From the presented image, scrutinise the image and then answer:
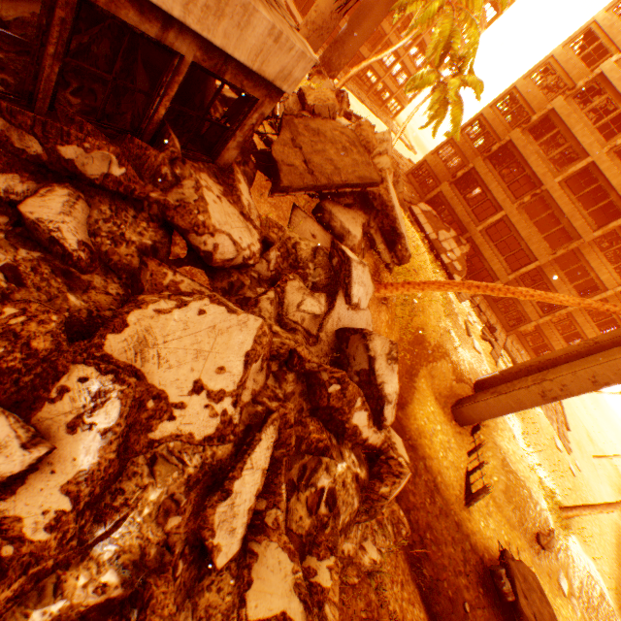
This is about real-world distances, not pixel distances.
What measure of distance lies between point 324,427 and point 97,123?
5.69m

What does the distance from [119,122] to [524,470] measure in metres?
23.2

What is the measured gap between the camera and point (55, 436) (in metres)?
2.98

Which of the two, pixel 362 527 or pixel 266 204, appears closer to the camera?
pixel 362 527

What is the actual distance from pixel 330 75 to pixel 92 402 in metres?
25.8

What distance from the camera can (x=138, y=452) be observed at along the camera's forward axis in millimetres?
3314

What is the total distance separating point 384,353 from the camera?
6215 mm

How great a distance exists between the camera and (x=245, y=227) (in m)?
6.09

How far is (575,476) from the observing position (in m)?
24.6

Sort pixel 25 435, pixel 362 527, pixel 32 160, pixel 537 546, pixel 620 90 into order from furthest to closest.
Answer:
pixel 620 90 > pixel 537 546 > pixel 362 527 > pixel 32 160 > pixel 25 435

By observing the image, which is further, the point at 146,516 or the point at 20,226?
the point at 20,226

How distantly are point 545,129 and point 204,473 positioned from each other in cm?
3636

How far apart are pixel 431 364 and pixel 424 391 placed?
1748 mm

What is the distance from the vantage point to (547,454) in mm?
22281

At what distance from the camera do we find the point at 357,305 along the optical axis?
7.52 meters

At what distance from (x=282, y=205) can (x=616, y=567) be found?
107 feet

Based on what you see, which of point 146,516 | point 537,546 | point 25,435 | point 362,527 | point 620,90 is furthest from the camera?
point 620,90

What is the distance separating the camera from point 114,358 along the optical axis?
344 cm

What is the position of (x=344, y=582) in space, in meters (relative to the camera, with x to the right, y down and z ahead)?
(0.51, 4.00, 4.56)

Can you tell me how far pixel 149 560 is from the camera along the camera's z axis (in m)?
3.08

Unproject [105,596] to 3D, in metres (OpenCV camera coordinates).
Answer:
(-1.86, 2.58, 2.81)

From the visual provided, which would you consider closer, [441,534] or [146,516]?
[146,516]

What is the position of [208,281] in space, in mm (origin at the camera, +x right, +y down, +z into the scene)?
(-1812, -507, 5496)
